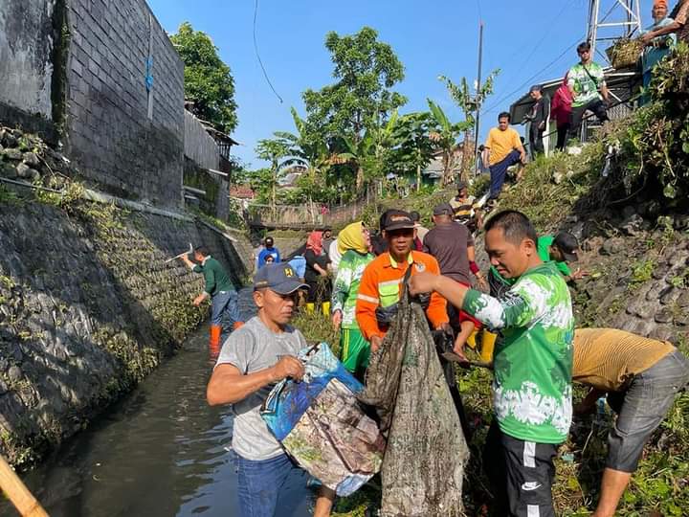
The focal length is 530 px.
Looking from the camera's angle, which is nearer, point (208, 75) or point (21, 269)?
point (21, 269)

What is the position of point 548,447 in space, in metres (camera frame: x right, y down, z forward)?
(1.00, 0.93, 2.59)

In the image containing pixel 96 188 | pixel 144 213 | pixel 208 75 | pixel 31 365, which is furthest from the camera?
pixel 208 75

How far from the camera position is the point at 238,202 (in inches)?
1416

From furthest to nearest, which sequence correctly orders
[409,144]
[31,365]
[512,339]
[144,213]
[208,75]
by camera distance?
1. [208,75]
2. [409,144]
3. [144,213]
4. [31,365]
5. [512,339]

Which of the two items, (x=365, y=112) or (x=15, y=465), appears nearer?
(x=15, y=465)

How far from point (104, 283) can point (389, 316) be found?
5.23m

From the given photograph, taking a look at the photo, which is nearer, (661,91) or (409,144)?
(661,91)

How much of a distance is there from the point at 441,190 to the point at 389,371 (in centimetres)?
1708

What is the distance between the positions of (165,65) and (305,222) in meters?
17.7

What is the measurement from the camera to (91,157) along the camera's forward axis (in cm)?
918

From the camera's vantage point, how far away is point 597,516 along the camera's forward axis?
3.04 m

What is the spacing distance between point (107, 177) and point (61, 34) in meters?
2.83

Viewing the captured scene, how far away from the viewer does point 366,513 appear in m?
3.76

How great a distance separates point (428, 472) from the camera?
2744 mm

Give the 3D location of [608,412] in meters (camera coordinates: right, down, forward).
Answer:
(2.07, 1.20, 4.13)

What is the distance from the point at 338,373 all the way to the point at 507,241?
110 cm

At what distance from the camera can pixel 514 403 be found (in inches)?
103

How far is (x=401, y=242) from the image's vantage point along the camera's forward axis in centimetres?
366

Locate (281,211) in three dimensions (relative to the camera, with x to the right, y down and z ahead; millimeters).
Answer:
(-3912, -2956, 32875)

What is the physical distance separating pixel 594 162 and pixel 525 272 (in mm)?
6535

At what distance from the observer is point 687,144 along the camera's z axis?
16.7 ft

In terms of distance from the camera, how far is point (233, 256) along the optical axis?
2345cm
